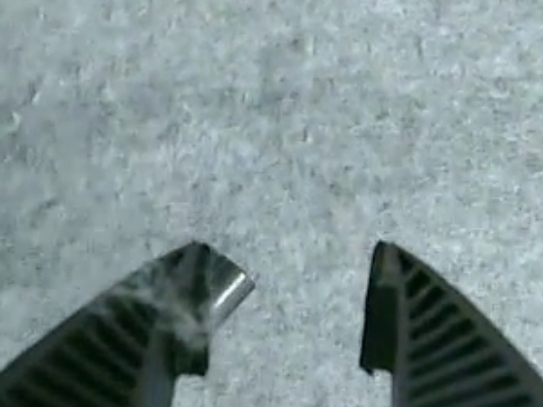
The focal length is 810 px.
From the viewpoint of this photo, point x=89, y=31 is 33.5 cm away.
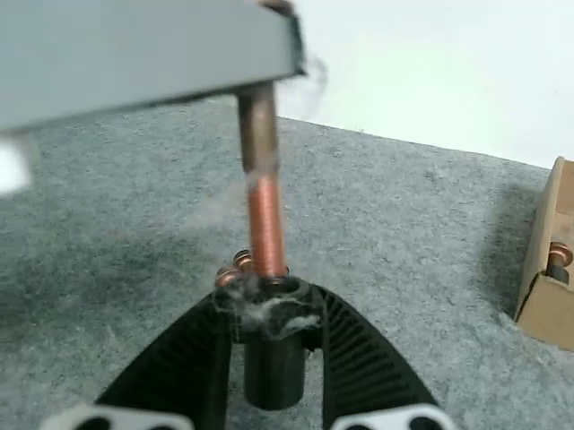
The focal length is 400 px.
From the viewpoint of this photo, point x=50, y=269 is 28.9 cm away.
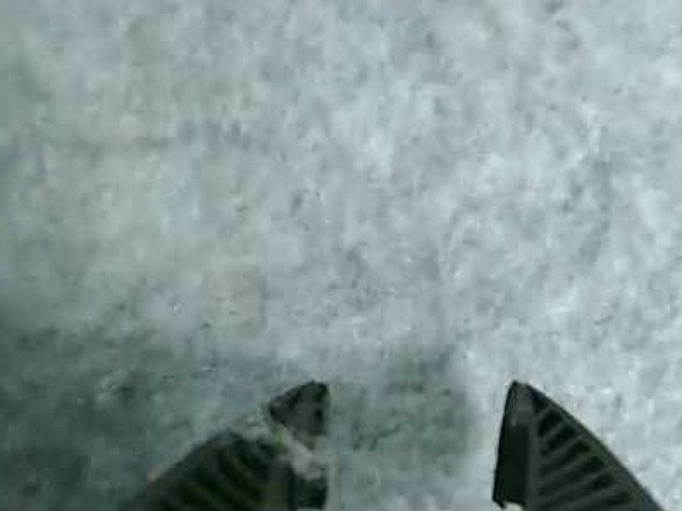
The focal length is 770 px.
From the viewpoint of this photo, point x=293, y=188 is 14.3 cm away.
